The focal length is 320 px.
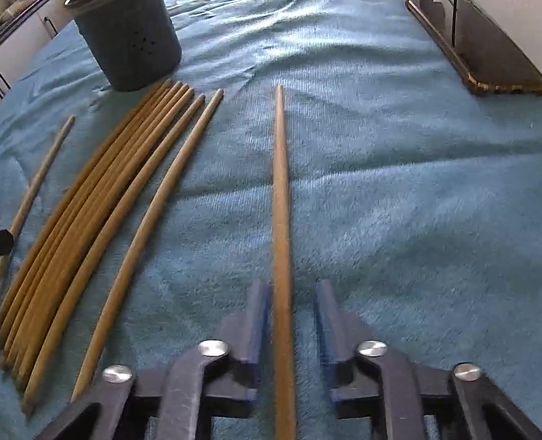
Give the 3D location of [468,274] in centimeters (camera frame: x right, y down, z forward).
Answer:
(8.7, 2.5, 11.9)

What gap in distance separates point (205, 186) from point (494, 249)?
0.155 metres

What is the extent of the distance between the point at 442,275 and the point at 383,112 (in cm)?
10.7

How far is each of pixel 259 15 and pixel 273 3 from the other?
28mm

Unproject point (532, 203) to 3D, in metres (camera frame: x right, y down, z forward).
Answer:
(0.140, -0.007, 0.126)

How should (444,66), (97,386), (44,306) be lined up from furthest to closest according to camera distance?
(444,66), (44,306), (97,386)

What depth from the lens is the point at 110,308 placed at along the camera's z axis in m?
0.140

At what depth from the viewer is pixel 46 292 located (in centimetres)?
14.9

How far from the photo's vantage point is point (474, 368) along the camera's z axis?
0.063 metres

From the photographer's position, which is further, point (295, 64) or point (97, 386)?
point (295, 64)

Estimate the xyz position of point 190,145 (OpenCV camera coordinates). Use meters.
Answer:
(-0.050, -0.046, 0.186)

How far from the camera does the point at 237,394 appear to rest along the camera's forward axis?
2.75 inches

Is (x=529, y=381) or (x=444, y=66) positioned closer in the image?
(x=529, y=381)

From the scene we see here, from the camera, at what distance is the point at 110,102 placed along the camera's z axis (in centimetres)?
24.2

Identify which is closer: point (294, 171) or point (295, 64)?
point (294, 171)

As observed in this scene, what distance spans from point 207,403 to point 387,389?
1.67 inches

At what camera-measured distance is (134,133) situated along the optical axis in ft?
0.673

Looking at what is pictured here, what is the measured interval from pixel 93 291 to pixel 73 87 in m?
0.264

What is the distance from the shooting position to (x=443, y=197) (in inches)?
5.49

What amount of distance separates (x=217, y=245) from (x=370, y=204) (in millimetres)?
77

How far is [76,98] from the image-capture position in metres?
0.267

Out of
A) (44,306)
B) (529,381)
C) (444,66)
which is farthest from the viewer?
(444,66)

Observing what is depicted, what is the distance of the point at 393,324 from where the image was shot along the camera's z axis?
118 mm
